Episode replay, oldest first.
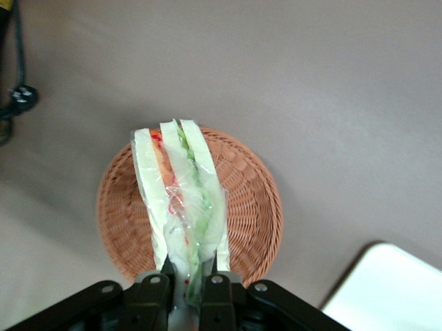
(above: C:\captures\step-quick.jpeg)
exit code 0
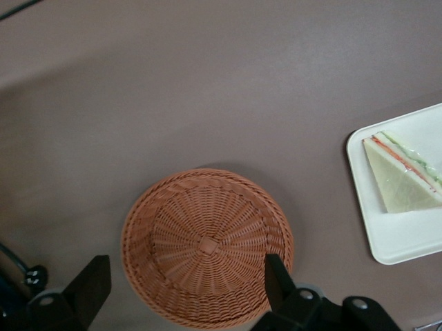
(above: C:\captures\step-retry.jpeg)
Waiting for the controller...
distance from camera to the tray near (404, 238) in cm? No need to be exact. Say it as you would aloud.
fifty centimetres
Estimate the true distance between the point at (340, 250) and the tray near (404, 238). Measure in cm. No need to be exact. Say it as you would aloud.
twelve centimetres
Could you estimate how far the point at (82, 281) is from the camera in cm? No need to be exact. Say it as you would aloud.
twelve centimetres
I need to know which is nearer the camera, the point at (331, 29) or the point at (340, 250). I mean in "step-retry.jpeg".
the point at (331, 29)
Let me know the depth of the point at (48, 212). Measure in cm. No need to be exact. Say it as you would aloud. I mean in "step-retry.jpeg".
fifty-one centimetres
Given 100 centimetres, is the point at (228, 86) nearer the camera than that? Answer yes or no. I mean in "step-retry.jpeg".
yes
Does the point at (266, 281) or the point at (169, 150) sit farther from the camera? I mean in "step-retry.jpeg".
the point at (169, 150)
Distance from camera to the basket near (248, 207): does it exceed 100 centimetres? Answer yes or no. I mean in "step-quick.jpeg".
no
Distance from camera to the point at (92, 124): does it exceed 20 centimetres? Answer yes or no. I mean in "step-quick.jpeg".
yes
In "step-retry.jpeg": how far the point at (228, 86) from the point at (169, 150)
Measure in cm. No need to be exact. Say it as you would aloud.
fifteen centimetres
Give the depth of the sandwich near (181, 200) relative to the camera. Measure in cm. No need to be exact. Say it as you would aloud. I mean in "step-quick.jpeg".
fourteen centimetres
